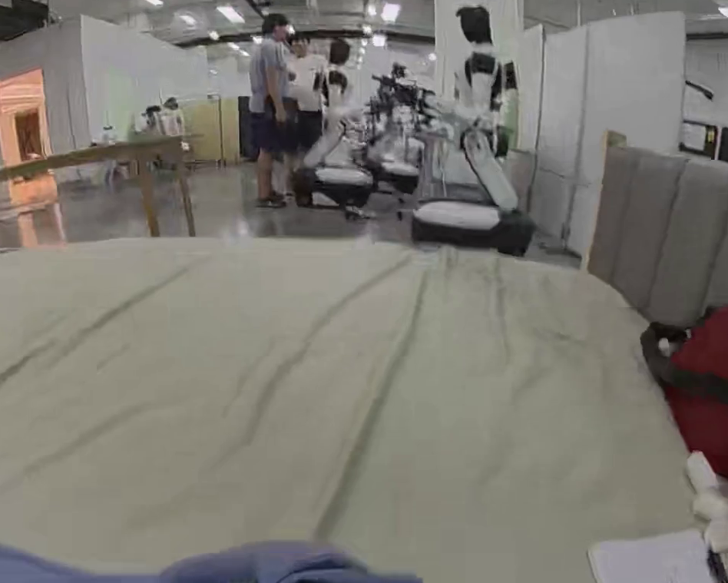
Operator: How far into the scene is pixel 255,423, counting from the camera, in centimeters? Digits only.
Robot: 40.4
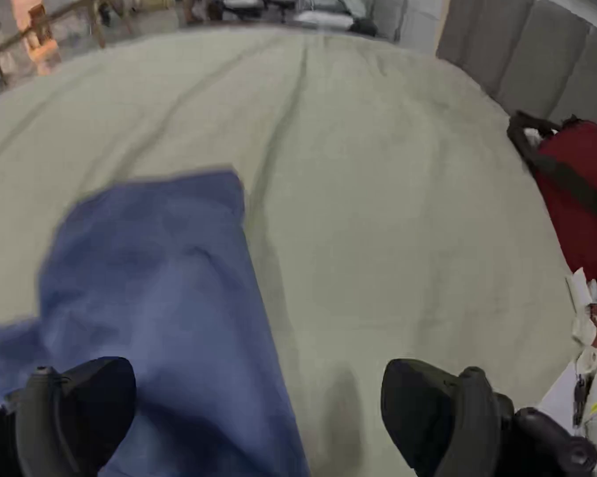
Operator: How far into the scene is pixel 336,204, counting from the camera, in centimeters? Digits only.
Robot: 17.8
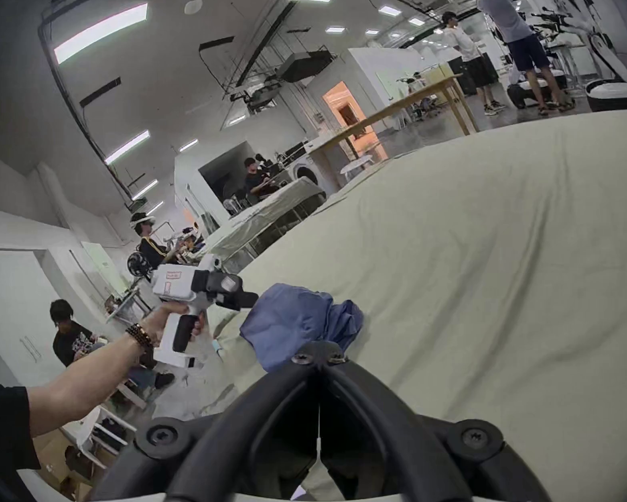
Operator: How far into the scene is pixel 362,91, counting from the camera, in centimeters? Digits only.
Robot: 579.9
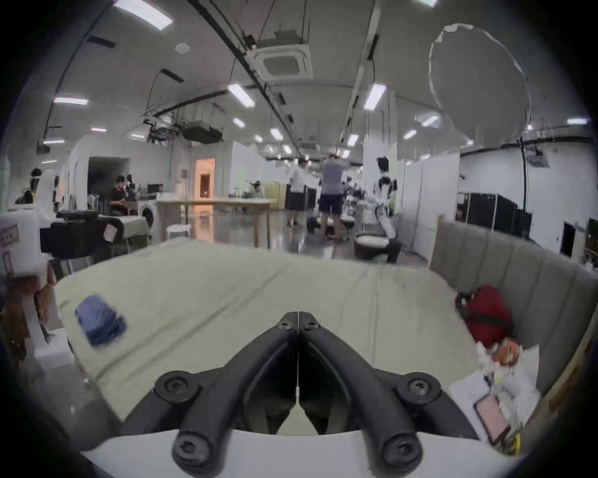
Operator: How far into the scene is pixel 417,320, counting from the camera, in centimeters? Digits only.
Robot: 50.2
